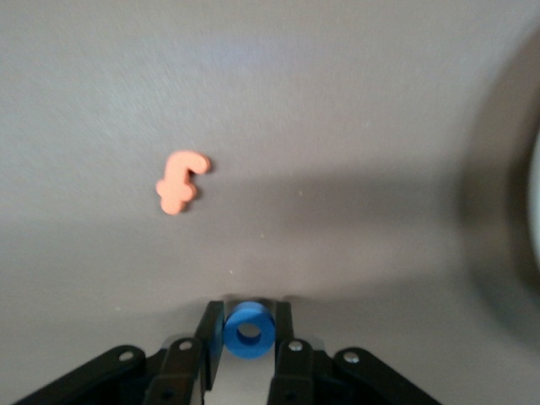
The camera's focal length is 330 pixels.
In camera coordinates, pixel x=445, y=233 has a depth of 16 cm.
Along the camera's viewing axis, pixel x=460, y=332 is 16 cm out.
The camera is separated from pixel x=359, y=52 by 15 cm.
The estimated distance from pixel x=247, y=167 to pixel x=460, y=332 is 13 cm.
